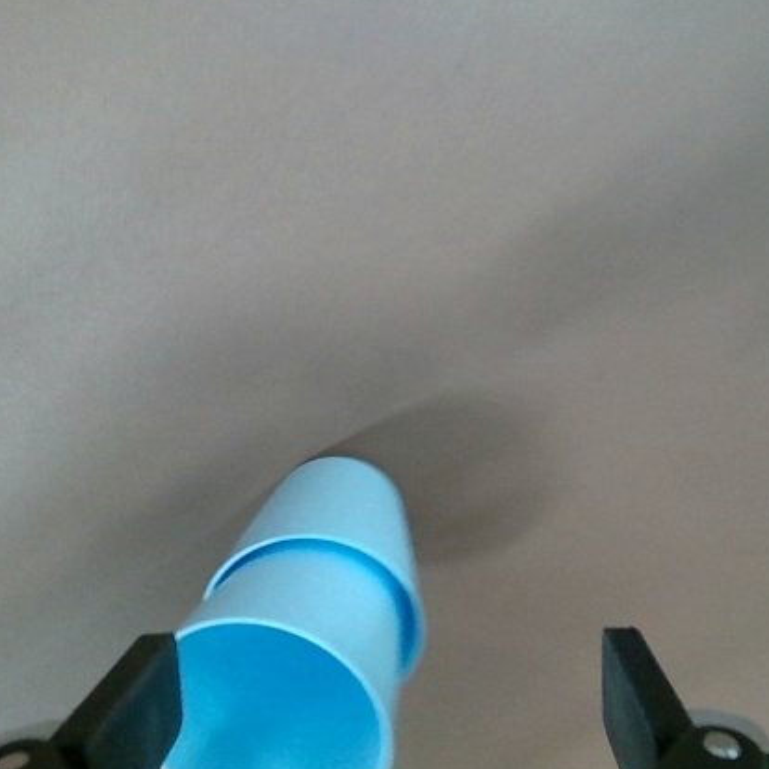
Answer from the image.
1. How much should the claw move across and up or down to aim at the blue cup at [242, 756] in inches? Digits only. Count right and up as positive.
-1.7, -1.7
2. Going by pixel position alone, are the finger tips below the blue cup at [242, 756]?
no
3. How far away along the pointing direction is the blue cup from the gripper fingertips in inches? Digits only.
0.9
